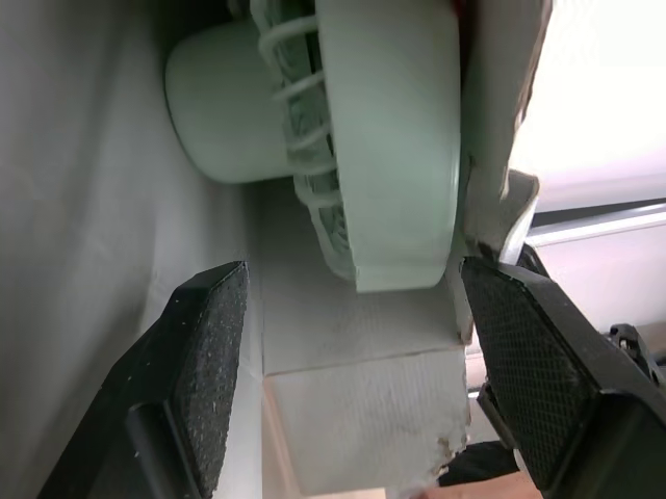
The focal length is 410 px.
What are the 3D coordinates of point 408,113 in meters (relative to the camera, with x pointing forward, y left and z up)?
(0.071, -0.013, 0.023)

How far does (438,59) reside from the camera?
0.227ft

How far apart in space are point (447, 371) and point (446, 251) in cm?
8.3

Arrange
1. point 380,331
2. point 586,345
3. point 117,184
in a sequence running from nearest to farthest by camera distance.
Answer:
point 586,345 < point 117,184 < point 380,331

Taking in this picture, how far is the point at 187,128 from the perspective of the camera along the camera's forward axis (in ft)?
0.379

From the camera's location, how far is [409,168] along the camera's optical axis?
0.075m

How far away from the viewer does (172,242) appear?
4.19 inches

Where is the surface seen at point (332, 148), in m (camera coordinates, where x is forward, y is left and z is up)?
(0.078, 0.000, 0.019)

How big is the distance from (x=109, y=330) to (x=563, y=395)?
7.8 cm

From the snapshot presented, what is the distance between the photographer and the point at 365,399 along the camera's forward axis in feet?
0.525

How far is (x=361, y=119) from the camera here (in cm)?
7.1

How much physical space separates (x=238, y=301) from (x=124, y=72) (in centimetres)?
5.9

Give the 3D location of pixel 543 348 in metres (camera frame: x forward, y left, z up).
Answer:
(0.066, -0.035, -0.017)

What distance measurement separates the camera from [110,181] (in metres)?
0.084

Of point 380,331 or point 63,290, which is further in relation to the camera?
point 380,331

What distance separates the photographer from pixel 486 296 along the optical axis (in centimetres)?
8.8

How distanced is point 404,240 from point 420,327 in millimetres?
78

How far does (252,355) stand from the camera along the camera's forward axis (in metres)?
0.155

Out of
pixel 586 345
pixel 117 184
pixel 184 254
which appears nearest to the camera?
pixel 586 345

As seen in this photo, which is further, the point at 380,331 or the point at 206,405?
the point at 380,331

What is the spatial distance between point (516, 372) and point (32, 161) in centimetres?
9.1

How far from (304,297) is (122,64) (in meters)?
0.104

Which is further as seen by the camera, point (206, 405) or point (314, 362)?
point (314, 362)
